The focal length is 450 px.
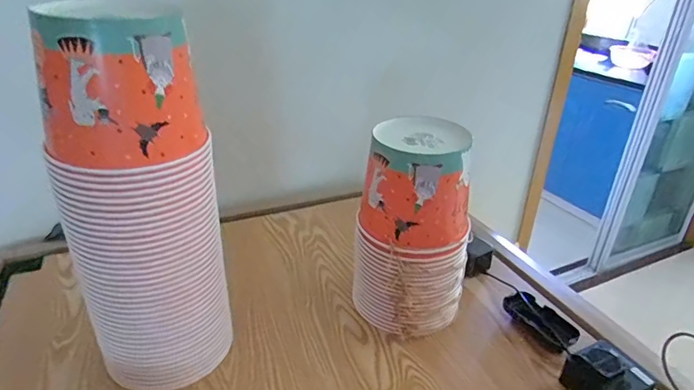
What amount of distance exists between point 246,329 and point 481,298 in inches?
14.56

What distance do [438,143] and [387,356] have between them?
0.298 m

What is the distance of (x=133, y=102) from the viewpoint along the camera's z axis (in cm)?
40.7

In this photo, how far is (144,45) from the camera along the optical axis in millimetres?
397

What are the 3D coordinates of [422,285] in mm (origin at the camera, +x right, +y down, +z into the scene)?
(101, 122, 604)

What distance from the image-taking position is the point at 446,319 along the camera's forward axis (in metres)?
0.651

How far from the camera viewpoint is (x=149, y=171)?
43.3 centimetres

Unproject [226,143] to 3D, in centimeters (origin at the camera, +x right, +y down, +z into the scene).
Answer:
(-27.6, -11.9, 103.3)

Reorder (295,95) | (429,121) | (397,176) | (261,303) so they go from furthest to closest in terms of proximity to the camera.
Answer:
(295,95) → (261,303) → (429,121) → (397,176)

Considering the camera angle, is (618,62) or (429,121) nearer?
(429,121)

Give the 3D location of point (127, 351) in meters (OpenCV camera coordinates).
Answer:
(-0.258, 0.184, 0.529)

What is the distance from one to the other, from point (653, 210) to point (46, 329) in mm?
2362

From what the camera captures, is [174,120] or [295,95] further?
[295,95]

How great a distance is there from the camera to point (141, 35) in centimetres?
39.2

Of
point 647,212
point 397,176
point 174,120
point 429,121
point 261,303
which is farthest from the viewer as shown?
point 647,212

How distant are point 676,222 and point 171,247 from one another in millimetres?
2459

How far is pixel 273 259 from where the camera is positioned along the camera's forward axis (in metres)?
0.791

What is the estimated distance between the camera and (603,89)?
2111 mm

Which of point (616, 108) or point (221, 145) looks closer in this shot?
point (221, 145)

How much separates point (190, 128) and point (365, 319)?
37.2 centimetres

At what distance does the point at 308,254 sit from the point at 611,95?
6.413 ft

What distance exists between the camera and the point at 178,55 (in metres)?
0.429

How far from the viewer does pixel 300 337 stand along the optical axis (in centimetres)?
64.2
